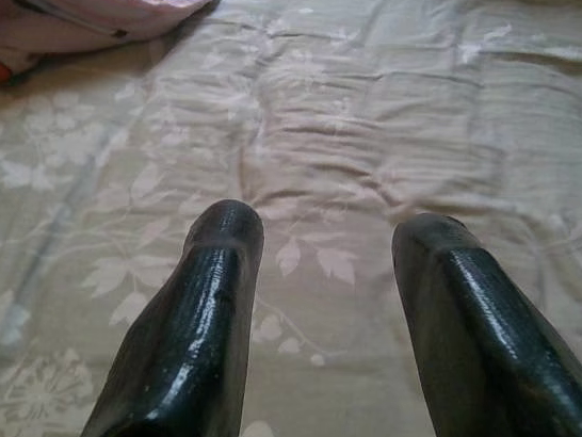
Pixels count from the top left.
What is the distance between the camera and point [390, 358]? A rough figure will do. Point [390, 358] appears at a camera distance of 32 cm.
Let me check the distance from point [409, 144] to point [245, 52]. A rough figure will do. The direct distance between point [409, 144] and point [245, 52] works out to 25 cm.
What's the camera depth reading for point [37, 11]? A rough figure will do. The camera is separated from point [37, 11] by 48 cm.
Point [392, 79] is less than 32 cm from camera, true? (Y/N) N
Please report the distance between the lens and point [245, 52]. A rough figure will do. In this image, the depth of point [245, 52] is roughly 56 cm.
